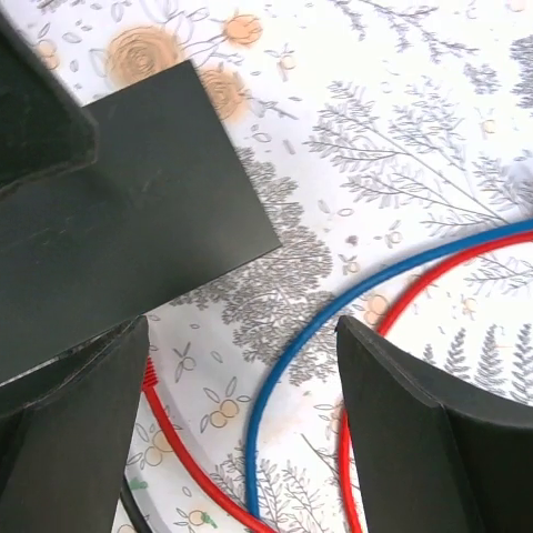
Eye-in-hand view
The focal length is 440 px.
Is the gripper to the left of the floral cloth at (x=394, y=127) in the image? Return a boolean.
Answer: True
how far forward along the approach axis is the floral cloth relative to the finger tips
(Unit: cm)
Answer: 13.1
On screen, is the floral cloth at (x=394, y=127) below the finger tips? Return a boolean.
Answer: False
